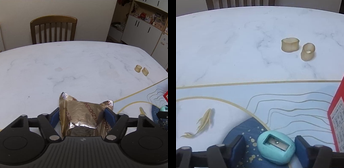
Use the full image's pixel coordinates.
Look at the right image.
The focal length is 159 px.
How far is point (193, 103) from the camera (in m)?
0.199
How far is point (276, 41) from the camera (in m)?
0.283
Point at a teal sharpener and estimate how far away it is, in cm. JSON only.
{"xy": [276, 148], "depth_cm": 14.7}
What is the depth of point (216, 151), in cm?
8.5
